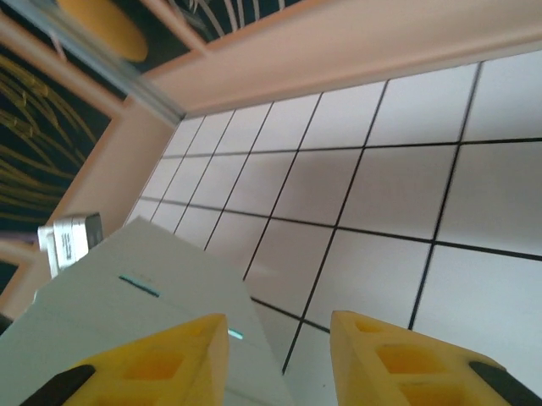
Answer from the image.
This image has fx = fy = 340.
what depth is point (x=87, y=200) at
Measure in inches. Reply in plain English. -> Point (x=87, y=200) sits 27.8 inches from the camera.
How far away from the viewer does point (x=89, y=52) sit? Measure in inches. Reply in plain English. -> Seen from the camera, point (x=89, y=52) lies at a depth of 26.5 inches.
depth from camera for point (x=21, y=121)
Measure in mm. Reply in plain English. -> From the lens, point (x=21, y=121) is about 624 millimetres away.
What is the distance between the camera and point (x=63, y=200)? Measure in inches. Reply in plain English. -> The z-distance from the camera to point (x=63, y=200) is 26.7 inches.
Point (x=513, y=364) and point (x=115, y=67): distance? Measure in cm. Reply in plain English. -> The segment joining point (x=513, y=364) and point (x=115, y=67) has a length of 79.7 centimetres.
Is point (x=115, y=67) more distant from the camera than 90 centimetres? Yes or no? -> No
